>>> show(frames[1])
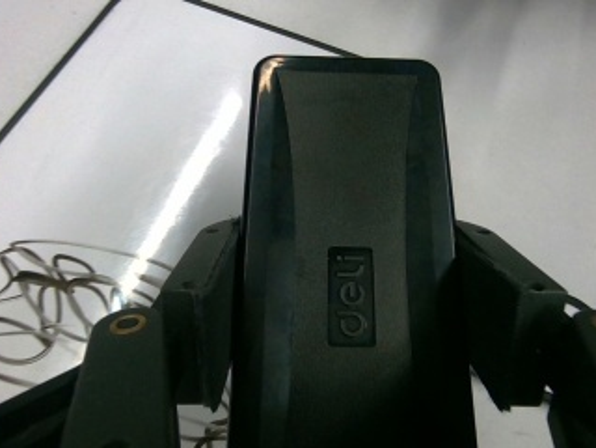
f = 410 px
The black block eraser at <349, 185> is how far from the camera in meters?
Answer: 0.083
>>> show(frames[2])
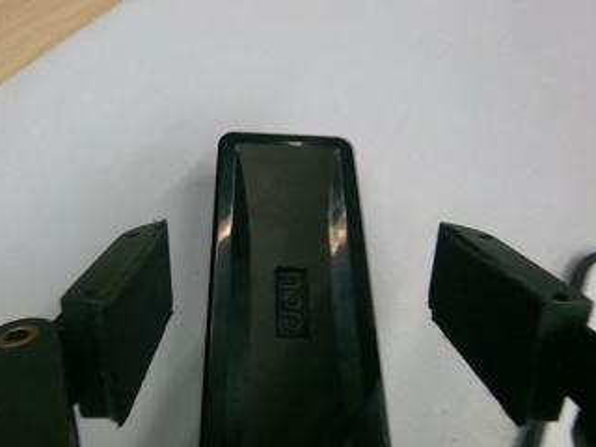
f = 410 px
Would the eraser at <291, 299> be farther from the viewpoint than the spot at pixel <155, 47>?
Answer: no
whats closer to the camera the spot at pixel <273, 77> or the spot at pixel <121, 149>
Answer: spot at pixel <121, 149>
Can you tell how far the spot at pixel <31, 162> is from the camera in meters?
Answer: 0.158
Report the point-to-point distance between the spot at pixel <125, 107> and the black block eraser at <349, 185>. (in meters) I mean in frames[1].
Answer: 0.129
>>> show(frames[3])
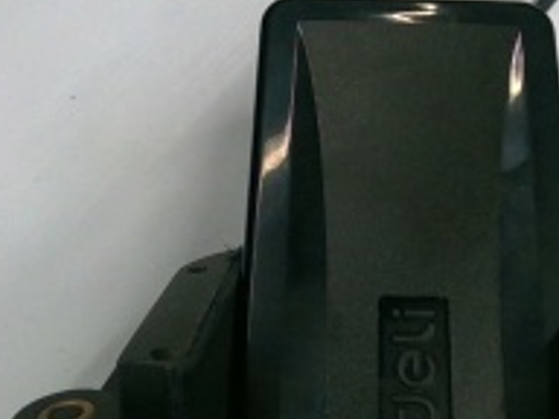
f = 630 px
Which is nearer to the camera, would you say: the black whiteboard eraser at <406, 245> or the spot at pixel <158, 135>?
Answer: black whiteboard eraser at <406, 245>
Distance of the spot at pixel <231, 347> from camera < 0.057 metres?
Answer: no
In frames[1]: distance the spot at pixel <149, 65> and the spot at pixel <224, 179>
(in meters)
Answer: 0.068
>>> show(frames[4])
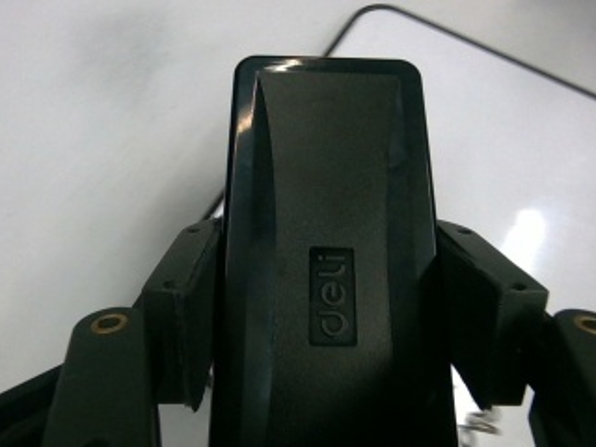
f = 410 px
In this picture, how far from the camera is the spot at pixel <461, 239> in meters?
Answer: 0.084
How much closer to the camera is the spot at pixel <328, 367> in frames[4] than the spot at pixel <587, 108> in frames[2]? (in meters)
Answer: 0.149
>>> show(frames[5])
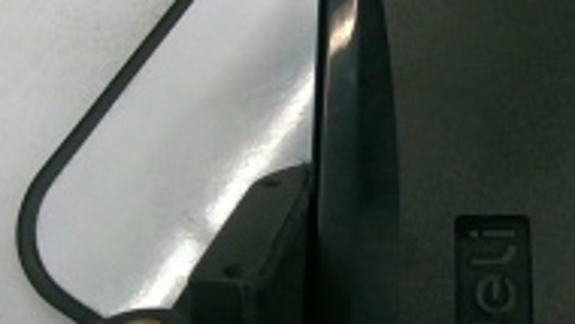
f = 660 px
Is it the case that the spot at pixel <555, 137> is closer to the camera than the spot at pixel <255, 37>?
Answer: yes
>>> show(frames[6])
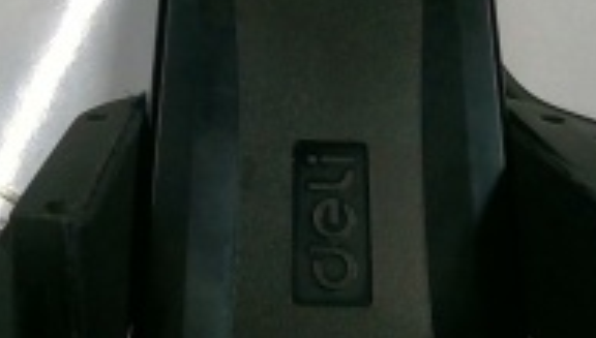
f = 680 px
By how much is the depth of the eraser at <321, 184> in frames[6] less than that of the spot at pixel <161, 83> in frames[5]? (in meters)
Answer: 0.067
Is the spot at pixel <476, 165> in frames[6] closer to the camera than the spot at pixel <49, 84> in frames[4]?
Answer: yes
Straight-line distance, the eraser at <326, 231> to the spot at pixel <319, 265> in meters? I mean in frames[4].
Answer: 0.007
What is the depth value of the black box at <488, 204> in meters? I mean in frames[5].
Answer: 0.075
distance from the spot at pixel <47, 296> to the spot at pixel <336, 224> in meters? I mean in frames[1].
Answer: 0.113
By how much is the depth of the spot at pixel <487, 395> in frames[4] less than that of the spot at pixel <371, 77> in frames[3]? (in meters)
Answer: 0.021
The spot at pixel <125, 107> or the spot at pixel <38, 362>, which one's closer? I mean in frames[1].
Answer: spot at pixel <38, 362>
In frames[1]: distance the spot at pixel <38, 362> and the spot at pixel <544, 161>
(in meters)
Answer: 0.219
